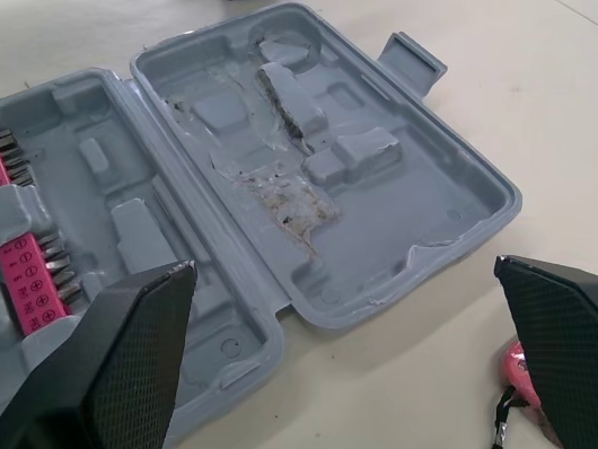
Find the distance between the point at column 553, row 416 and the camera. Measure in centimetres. About 7.9 centimetres.
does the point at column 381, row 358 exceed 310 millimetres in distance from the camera No.
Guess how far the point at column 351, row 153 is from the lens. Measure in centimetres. About 22.2 centimetres.
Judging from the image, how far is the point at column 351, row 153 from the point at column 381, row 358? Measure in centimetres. About 9.9 centimetres.
